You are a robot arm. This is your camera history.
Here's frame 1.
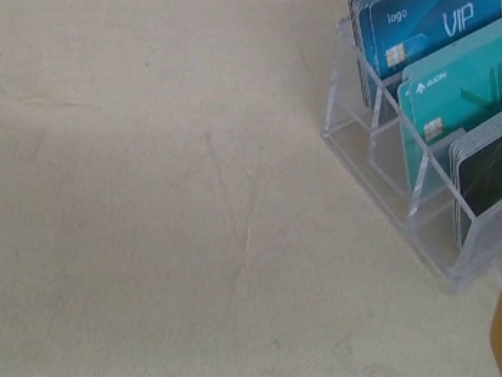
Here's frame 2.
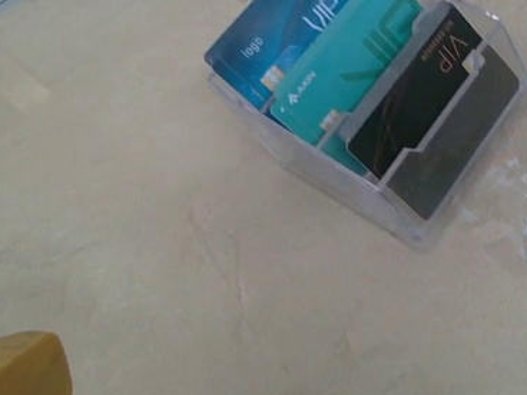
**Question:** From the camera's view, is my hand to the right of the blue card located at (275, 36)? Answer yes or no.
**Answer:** yes

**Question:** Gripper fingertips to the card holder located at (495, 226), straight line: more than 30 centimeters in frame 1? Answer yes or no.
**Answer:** no

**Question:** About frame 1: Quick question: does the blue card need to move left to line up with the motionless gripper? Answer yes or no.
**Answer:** yes

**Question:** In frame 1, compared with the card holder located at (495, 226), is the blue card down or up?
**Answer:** up

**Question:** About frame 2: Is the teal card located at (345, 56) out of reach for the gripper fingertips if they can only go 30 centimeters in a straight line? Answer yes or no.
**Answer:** no

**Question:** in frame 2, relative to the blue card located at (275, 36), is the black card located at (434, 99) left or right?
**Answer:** right

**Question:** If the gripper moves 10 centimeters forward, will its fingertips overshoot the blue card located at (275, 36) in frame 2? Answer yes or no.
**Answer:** no

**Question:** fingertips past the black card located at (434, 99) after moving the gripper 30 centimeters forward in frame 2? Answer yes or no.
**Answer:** yes

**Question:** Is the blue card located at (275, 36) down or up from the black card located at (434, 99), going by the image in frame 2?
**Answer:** up

